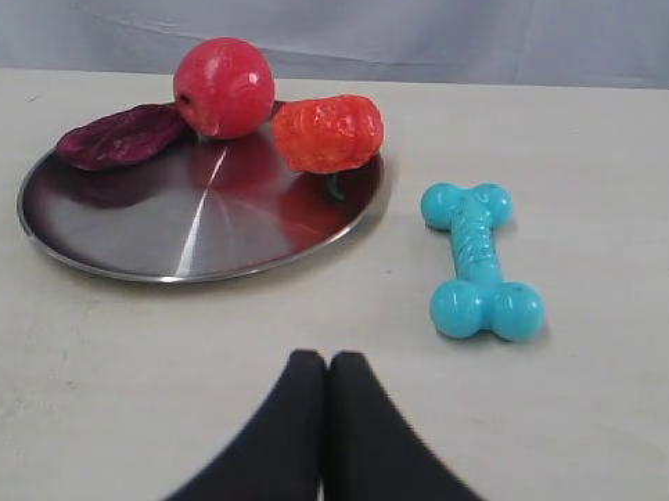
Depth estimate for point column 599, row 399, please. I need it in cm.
34.7 centimetres
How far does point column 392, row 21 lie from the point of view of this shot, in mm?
1009 millimetres
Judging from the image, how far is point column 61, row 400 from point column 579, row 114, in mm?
479 millimetres
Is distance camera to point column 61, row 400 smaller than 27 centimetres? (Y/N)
N
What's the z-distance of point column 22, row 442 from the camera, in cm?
32.9 centimetres
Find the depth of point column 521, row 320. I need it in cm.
36.5 centimetres
